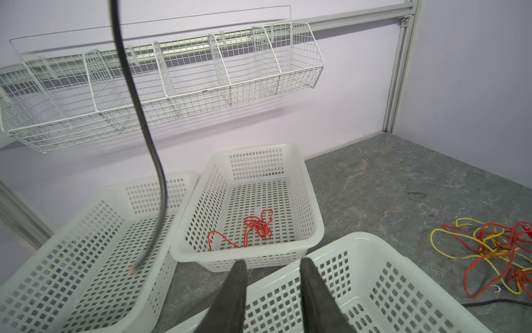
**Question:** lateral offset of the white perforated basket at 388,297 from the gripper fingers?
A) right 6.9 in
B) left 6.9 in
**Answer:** A)

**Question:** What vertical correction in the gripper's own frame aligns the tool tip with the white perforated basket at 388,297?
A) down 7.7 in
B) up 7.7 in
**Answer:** A)

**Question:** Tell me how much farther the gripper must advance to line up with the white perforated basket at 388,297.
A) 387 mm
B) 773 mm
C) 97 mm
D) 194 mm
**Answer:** C)

